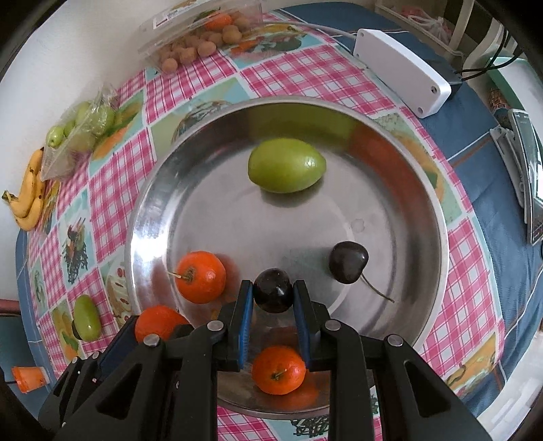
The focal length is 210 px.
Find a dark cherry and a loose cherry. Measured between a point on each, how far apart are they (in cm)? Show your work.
Dark cherry: at (272, 294), depth: about 11.1 cm
Loose cherry: at (348, 262), depth: about 12.3 cm
Difference across the image: about 5.0 cm
Depth difference = 12.3 - 11.1 = 1.2 cm
Total distance = sqrt(difference across the image^2 + depth difference^2) = sqrt(5.0^2 + 1.2^2) = 5.1 cm
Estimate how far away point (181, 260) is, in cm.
13.7
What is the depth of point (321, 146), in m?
0.15
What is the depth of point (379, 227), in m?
0.14
